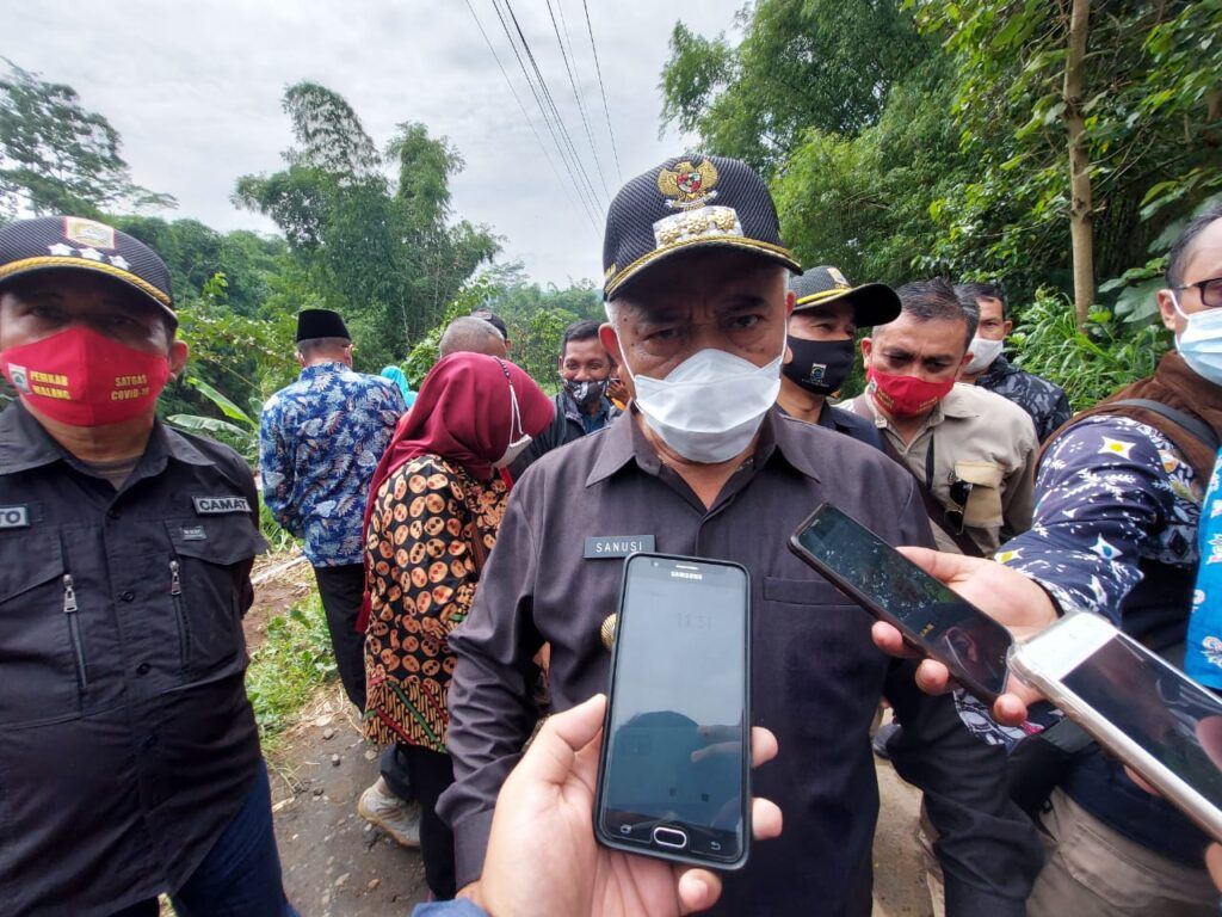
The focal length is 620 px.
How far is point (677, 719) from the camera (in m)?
0.475
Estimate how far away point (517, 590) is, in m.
0.623
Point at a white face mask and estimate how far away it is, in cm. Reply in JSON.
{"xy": [709, 404], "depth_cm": 62.5}
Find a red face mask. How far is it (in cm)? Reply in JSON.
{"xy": [906, 393], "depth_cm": 108.6}
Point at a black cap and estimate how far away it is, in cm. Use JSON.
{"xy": [689, 216], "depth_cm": 60.8}
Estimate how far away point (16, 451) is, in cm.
65.2
